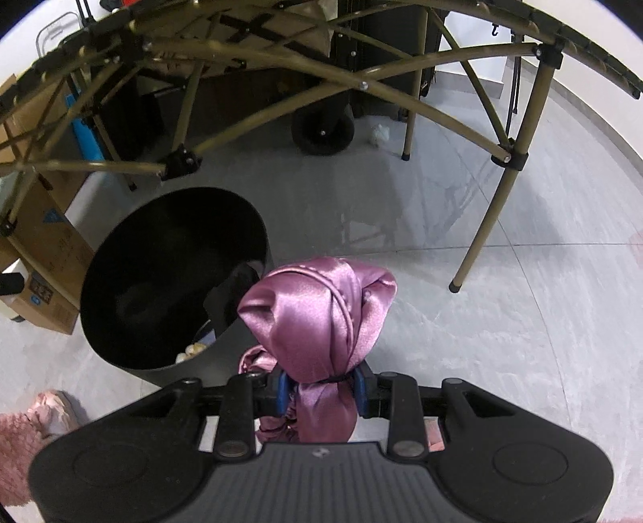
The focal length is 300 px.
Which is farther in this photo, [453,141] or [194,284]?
[453,141]

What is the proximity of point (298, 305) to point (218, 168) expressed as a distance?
0.805m

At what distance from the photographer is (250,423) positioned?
6.7 centimetres

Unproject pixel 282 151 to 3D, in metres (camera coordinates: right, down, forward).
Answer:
(-0.116, -0.400, 0.794)

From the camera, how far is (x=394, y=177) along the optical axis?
0.721 meters

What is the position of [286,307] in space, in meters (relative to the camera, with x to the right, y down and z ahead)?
(-0.014, 0.006, 0.111)

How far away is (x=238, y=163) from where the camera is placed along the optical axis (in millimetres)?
776

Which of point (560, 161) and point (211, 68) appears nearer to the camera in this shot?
point (211, 68)

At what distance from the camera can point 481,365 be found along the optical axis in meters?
0.468

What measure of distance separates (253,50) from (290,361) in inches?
9.42

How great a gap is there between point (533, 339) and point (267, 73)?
1312 mm

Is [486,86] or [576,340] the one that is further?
[486,86]

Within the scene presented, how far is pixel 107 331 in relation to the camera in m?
0.266

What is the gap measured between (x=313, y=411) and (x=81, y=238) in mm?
738

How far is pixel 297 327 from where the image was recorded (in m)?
0.110

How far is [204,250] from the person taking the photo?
0.404 metres

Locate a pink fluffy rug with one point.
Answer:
(24, 442)

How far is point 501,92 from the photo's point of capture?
1.066m
